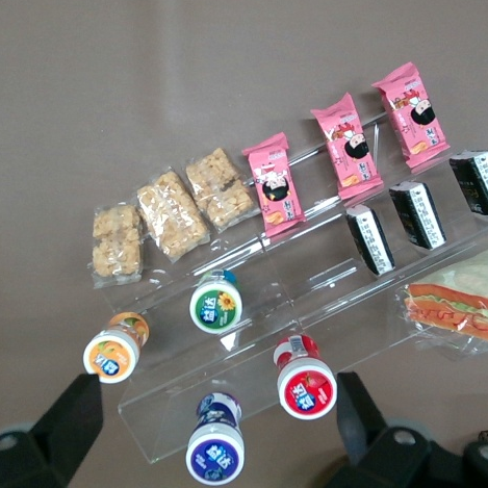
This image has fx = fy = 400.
The camera is separated from the sandwich at column 483, row 296 by 35.6 cm.
The sandwich at column 483, row 296 lies to the gripper's right.
